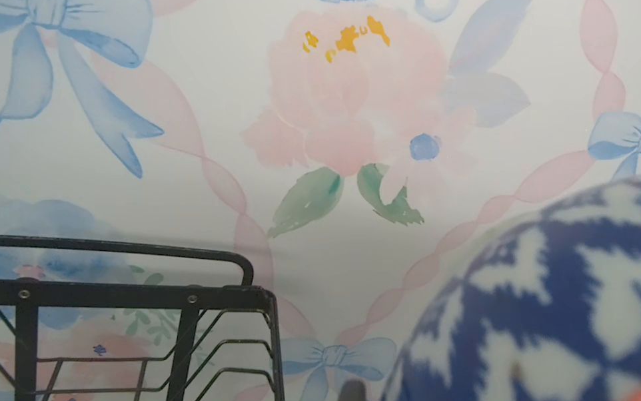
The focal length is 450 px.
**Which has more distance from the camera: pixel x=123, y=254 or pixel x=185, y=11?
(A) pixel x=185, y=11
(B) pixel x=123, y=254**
B

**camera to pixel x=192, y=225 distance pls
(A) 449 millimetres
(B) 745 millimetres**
A

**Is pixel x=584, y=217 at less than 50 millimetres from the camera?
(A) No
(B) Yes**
A

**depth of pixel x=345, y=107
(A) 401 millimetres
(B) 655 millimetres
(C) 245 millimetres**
A

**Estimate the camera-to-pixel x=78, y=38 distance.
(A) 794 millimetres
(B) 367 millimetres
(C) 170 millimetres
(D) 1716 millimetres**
B

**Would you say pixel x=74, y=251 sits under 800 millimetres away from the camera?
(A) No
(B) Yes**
B

